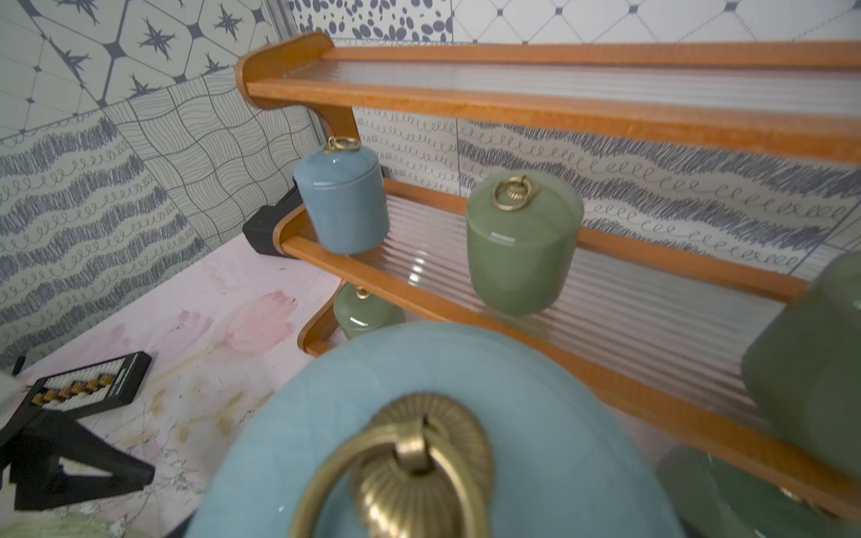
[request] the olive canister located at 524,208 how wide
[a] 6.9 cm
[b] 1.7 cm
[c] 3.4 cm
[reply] a
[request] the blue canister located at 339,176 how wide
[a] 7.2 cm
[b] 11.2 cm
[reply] a
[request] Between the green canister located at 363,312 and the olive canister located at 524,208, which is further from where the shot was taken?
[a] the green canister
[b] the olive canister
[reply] a
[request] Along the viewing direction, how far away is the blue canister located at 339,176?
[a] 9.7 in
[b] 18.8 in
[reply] a
